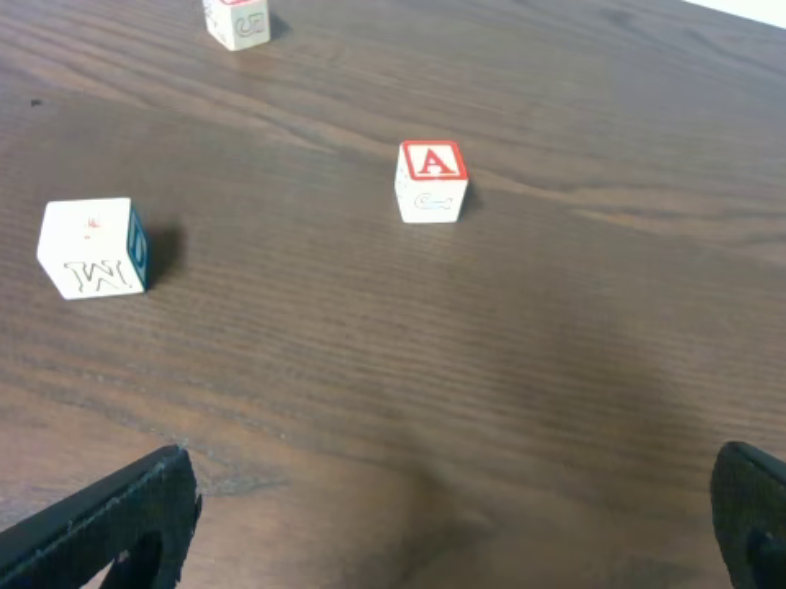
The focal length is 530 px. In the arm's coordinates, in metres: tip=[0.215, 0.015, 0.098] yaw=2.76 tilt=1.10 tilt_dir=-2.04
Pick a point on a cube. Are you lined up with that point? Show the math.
Cube: at (233, 33)
Spot straight below the gripper: below the picture
Gap right in the picture ≈ -0.121 m
Gap up in the picture ≈ 0.299 m
Picture right, in the arm's axes = (cos(yaw), sin(yaw)) = (cos(2.76), sin(2.76)) = (-0.928, 0.372)
Picture up, in the arm's axes = (-sin(yaw), cos(yaw)) = (-0.372, -0.928)
Move = gap right · picture right + gap up · picture up = -0.121 · (-0.928, 0.372) + 0.299 · (-0.372, -0.928) = (0.001, -0.322) m
Target = tip + move = (0.215, 0.015) + (0.001, -0.322) = (0.216, -0.307) m
Distance to move = √(0.001² + (-0.322)²) = 0.322 m
Lined up (within 0.02 m)? 0.322 ≥ 0.02, so no
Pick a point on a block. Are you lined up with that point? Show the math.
Block: at (92, 252)
Spot straight below the gripper: below the picture
Gap right in the picture ≈ -0.125 m
Gap up in the picture ≈ 0.106 m
Picture right, in the arm's axes = (cos(yaw), sin(yaw)) = (cos(2.76), sin(2.76)) = (-0.928, 0.372)
Picture up, in the arm's axes = (-sin(yaw), cos(yaw)) = (-0.372, -0.928)
Move = gap right · picture right + gap up · picture up = -0.125 · (-0.928, 0.372) + 0.106 · (-0.372, -0.928) = (0.077, -0.145) m
Target = tip + move = (0.215, 0.015) + (0.077, -0.145) = (0.292, -0.130) m
Distance to move = √(0.077² + (-0.145)²) = 0.164 m
Lined up (within 0.02 m)? 0.164 ≥ 0.02, so no
